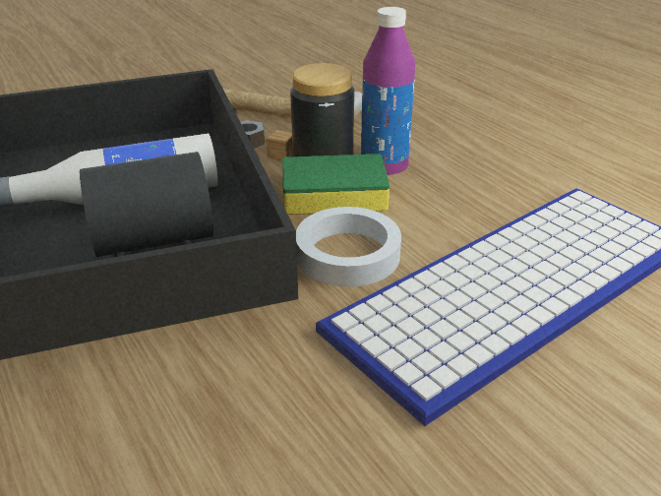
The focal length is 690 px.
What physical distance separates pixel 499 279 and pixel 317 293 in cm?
16.4

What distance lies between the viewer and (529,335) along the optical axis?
0.56 m

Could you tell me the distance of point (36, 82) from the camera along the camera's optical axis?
105.8 cm

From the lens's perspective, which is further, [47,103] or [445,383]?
[47,103]

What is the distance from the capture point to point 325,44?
1190mm

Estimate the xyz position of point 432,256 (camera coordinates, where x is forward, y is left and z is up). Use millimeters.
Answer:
(676, -100, -8)

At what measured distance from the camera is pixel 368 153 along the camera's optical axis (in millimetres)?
803

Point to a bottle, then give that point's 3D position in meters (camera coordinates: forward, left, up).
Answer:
(389, 93), at (0.751, -0.064, 0.169)

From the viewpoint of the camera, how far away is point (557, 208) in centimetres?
71.6

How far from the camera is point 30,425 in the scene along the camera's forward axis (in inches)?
19.73

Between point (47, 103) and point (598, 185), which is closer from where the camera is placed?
point (598, 185)

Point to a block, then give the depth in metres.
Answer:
(279, 145), 0.828 metres

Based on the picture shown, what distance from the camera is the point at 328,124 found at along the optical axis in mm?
774

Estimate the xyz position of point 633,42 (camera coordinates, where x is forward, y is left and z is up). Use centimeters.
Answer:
(118.5, -51.7, 34.9)

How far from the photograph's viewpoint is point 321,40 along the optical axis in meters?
1.21

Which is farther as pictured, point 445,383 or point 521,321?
point 521,321

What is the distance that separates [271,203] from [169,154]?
176mm

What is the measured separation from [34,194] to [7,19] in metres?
0.80

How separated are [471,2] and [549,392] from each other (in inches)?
41.77

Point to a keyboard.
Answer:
[497, 300]
